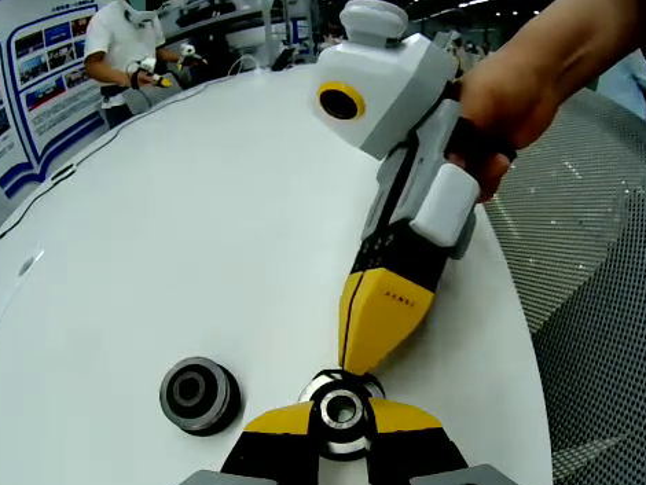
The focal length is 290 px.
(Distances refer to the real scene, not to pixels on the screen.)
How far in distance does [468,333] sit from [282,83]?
38.11 inches

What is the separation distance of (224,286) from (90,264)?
0.191m

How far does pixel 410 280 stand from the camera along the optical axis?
0.380 ft

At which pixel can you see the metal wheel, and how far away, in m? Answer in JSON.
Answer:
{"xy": [342, 410], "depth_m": 0.121}

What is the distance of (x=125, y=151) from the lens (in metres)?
0.556

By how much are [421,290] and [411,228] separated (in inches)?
1.03

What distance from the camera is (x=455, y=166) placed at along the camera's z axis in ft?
0.363

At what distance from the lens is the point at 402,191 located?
0.456 ft

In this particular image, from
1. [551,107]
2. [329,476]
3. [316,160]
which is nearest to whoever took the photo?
[329,476]

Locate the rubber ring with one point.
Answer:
(316, 401)

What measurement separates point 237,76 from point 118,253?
1.449 m

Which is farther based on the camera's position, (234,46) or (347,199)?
(234,46)

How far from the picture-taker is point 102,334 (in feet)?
0.575

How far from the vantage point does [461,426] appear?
113 millimetres

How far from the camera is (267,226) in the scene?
9.97 inches

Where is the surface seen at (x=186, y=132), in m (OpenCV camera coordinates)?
(-0.295, -0.242, 0.550)

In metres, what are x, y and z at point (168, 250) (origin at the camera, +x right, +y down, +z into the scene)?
(-0.143, 0.005, 0.243)

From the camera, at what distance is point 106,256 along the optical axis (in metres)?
0.251

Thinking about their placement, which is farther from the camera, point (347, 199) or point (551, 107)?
point (347, 199)
